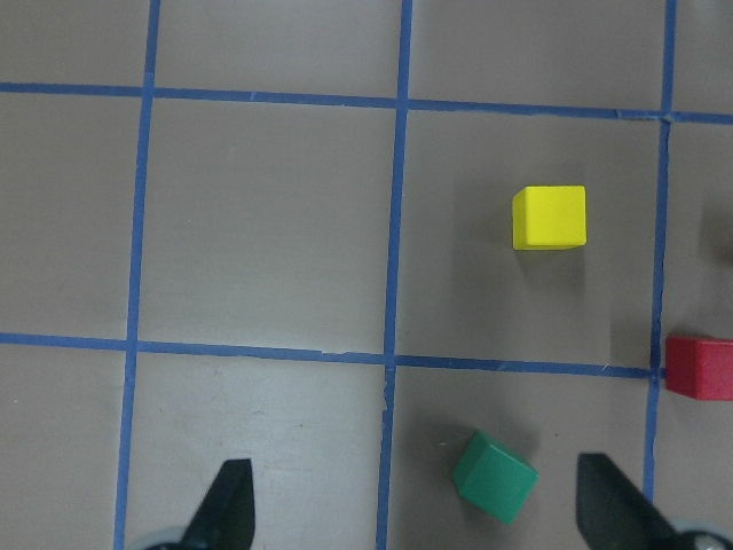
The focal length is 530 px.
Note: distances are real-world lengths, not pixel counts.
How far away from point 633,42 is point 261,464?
520 millimetres

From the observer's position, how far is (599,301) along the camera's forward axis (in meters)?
0.486

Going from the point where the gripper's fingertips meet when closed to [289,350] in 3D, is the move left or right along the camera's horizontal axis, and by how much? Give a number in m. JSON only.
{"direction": "left", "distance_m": 0.088}

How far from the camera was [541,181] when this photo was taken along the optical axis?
1.607ft

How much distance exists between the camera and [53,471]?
489 millimetres

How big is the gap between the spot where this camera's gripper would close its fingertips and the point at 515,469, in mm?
311

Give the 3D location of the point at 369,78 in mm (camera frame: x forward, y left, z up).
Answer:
(494, 2, 182)

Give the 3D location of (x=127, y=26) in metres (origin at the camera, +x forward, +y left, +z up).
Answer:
(0.498, 0.230, 0.233)

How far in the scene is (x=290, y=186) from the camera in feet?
1.617

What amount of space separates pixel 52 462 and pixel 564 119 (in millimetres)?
571

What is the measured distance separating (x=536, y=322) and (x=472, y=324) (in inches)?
2.31

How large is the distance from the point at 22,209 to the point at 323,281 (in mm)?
292

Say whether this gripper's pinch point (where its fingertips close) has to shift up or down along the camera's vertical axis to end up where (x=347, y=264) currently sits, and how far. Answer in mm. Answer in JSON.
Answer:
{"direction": "up", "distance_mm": 68}

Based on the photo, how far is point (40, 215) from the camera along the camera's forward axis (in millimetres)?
496

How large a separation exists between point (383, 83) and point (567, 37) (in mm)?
177

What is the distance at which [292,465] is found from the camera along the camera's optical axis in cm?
48.6

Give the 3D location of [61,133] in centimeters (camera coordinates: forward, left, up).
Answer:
(49.7, 29.2, 13.2)

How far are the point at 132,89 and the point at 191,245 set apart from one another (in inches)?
6.21

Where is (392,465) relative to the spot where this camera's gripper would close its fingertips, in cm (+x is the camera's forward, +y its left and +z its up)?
(32.4, -0.7, -11.7)

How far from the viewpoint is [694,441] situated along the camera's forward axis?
48.2 centimetres

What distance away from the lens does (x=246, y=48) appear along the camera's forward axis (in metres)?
0.496

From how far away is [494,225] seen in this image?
1.605 feet
